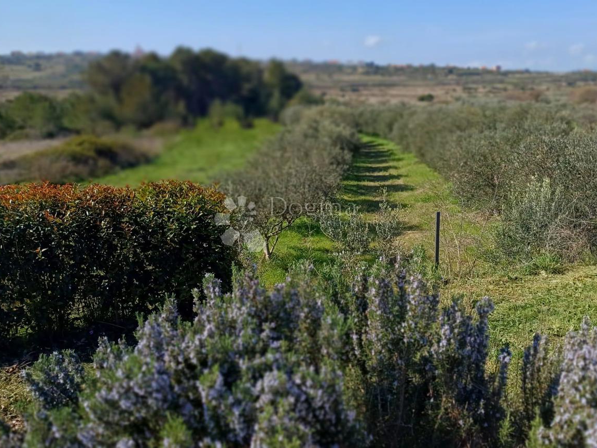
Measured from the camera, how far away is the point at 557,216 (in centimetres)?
761

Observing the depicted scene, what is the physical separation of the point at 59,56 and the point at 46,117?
2423 millimetres

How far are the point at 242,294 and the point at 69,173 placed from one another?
12.5 meters

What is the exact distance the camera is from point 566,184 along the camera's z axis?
27.2 feet

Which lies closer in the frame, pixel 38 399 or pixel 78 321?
pixel 38 399

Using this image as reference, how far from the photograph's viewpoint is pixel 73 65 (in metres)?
8.74

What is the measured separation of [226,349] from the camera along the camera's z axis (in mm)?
2721

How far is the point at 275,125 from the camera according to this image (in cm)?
853

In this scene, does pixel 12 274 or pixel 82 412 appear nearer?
pixel 82 412

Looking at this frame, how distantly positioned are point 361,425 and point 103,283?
371 cm

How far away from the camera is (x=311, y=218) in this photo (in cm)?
978

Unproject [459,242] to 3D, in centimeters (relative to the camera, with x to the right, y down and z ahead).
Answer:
(267, 30, 774)

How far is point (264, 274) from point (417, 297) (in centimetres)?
459

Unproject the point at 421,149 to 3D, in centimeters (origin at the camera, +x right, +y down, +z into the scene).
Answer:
(591, -355, 2228)

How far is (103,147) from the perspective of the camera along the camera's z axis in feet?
28.4

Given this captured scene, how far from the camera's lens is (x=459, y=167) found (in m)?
11.6

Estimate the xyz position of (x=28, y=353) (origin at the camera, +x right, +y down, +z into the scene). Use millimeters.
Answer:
(-2975, 1425, 5110)

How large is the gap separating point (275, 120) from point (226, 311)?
5531 mm

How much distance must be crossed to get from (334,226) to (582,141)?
5323 millimetres

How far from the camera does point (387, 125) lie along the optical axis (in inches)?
1344

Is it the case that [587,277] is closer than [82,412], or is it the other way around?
[82,412]

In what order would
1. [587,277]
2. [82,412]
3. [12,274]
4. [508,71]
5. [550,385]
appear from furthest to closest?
[508,71]
[587,277]
[12,274]
[550,385]
[82,412]

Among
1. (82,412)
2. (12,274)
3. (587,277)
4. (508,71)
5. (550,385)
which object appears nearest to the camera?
(82,412)
